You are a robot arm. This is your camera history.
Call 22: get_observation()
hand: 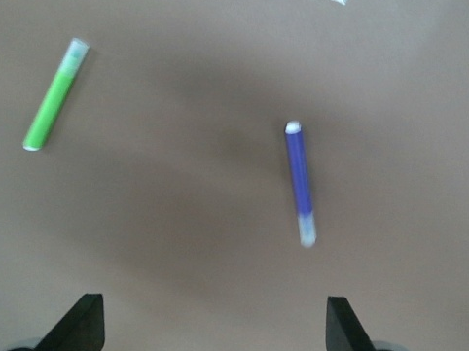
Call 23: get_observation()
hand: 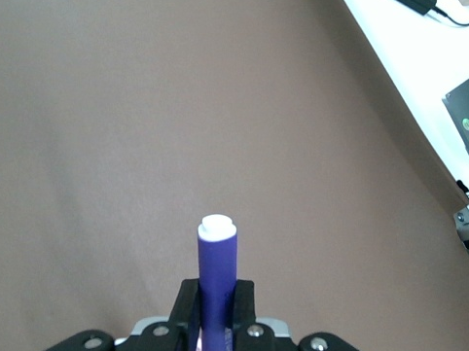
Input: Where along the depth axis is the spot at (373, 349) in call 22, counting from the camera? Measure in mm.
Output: 115 mm, roughly.
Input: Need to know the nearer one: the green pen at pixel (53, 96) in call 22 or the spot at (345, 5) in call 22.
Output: Should be the spot at (345, 5) in call 22.
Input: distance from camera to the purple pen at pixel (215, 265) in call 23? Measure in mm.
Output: Estimated at 145 mm.
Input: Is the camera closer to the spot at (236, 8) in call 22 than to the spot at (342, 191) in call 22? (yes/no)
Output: Yes.
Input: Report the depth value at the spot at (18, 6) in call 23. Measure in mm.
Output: The depth is 377 mm.
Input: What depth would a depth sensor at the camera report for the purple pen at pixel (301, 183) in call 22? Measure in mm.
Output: Approximately 365 mm.
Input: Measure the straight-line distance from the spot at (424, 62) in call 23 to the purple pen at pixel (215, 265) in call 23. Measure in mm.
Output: Roughly 513 mm.
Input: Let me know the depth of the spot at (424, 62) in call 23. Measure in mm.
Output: It's about 528 mm away.
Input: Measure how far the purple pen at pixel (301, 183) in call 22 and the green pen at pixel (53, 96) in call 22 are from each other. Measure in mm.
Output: Around 256 mm.
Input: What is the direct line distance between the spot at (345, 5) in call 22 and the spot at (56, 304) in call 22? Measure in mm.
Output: Approximately 474 mm.
